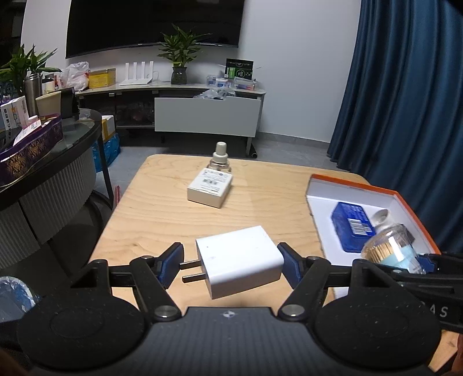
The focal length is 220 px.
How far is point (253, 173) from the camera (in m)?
0.47
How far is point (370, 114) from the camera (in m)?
1.17
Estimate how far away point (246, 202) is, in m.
0.38
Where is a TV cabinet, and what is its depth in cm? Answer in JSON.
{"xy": [207, 118], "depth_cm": 116.5}
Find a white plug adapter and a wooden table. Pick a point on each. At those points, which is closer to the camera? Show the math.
White plug adapter: at (238, 260), depth ≈ 12.9 cm
Wooden table: at (162, 208), depth ≈ 33.7 cm
Depths: 12.9 < 33.7
Closer to the camera: white plug adapter
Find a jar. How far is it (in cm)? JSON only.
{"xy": [390, 251], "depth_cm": 13.2}
